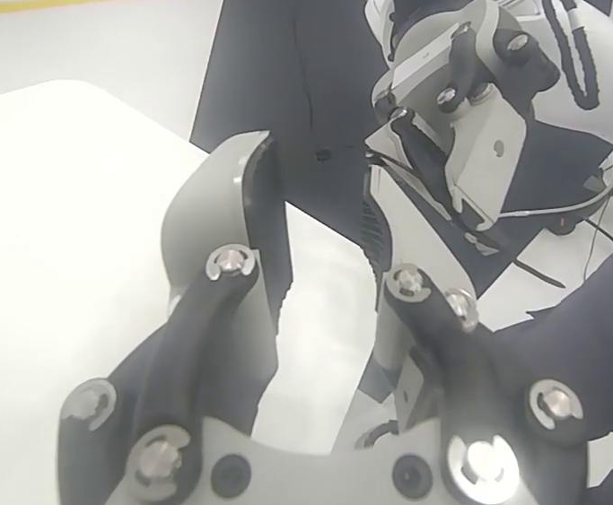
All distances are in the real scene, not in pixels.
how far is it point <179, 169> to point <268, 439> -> Around 36.6 cm.
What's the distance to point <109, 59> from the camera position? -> Around 198.9 cm.
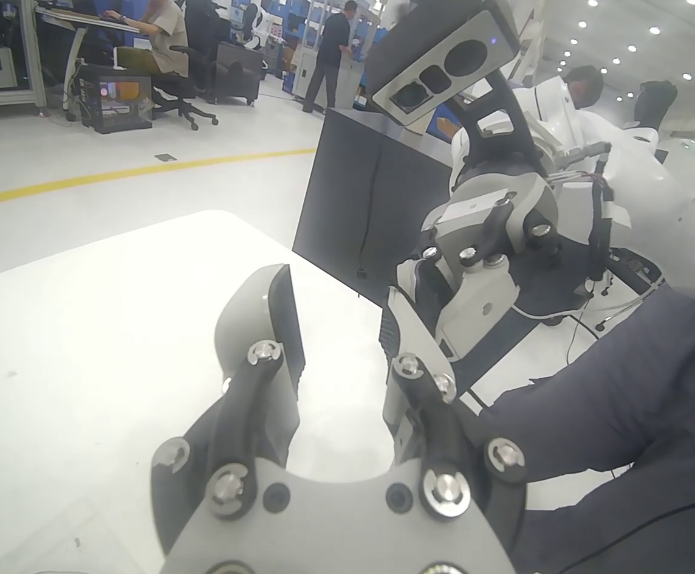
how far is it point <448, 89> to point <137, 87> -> Around 326.2 cm.
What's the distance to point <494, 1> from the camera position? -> Around 11.1 cm.
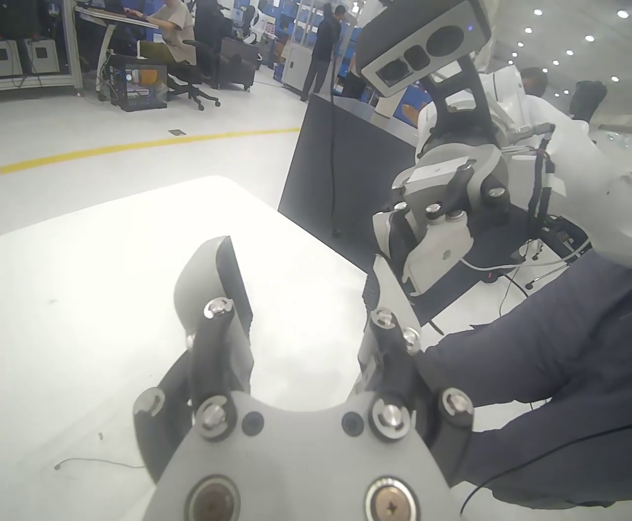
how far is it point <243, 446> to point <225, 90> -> Around 478.8 cm.
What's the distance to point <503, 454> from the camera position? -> Around 51.5 cm.
